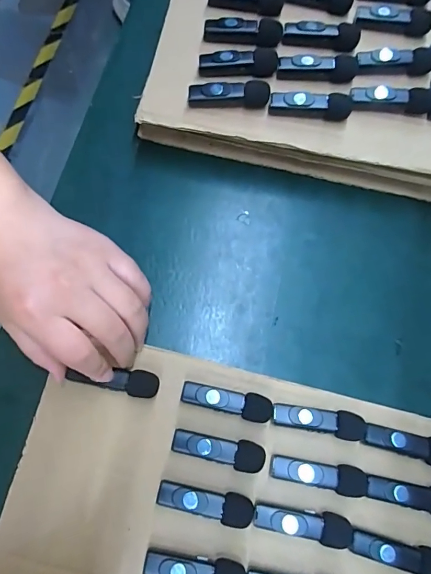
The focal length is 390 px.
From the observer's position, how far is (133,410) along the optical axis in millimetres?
294

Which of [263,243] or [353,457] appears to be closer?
[353,457]

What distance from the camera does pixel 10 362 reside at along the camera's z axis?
29.8cm

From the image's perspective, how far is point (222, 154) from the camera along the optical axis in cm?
35.2

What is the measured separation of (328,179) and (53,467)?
318 mm

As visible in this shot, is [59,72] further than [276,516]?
Yes

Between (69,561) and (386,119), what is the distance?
0.40m

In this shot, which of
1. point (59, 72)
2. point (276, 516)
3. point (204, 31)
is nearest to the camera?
point (276, 516)

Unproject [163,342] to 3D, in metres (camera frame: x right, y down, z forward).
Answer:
(-0.041, 0.043, 0.308)

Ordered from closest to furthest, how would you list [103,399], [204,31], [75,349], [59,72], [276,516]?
[75,349] < [276,516] < [103,399] < [204,31] < [59,72]

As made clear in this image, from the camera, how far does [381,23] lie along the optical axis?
33.2 centimetres

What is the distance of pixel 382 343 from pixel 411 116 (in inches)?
7.32

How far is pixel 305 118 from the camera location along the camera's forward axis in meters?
0.32

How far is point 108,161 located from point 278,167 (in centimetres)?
15.1

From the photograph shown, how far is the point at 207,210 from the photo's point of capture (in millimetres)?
341

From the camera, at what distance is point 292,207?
34.7cm

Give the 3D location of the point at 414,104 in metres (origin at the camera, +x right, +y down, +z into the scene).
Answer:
(0.158, -0.145, 0.311)

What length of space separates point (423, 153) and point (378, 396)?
194 mm

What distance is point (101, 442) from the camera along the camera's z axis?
0.29 metres

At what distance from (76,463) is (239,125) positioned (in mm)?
284

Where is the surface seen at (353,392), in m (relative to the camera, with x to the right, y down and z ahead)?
(0.105, 0.080, 0.305)

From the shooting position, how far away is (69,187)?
344mm

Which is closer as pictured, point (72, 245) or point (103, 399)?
point (72, 245)
